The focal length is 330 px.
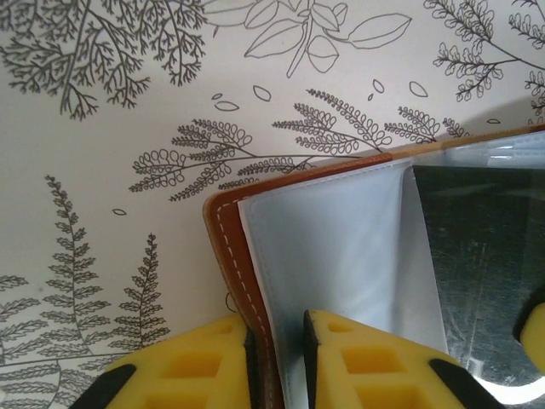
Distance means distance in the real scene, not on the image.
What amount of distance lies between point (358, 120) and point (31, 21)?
0.086 metres

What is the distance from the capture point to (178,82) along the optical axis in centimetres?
8.6

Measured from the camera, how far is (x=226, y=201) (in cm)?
8.8

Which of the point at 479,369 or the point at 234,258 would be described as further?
the point at 479,369

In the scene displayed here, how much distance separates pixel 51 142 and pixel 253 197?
0.052m

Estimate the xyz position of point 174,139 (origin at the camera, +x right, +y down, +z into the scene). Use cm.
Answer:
(-2.6, -1.7, 8.7)

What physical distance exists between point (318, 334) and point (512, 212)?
0.076m

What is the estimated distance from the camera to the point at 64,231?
0.084 meters

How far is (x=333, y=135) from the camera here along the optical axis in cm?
9.6

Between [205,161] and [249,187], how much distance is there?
0.014 metres

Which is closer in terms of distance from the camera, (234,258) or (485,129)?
(234,258)

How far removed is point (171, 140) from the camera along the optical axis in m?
0.087

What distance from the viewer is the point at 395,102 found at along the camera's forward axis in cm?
9.9

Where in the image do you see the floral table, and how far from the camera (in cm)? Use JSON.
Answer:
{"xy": [102, 128], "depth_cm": 8.3}

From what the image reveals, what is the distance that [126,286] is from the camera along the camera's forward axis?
8.9 cm

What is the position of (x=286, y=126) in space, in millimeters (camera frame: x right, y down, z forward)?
(3, -22, 93)

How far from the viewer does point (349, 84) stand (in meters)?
0.095

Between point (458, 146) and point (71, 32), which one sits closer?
point (71, 32)
